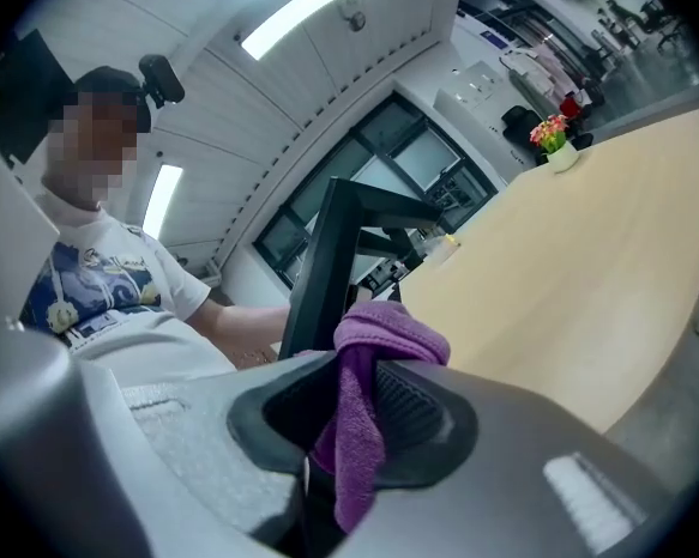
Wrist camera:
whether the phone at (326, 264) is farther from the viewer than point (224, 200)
No
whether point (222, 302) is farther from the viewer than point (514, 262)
Yes
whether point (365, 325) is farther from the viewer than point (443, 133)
No
